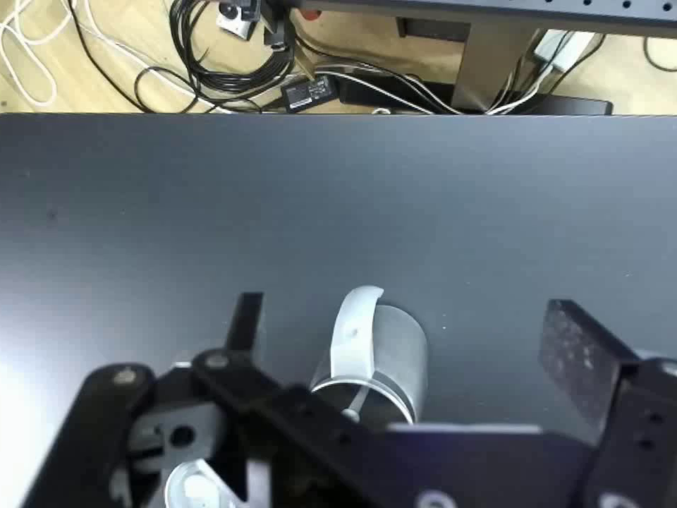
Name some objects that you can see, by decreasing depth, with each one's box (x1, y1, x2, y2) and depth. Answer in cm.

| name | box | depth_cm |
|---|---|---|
| black cable | [169, 0, 294, 104] | 130.8 |
| white power adapter | [535, 30, 595, 73] | 113.1 |

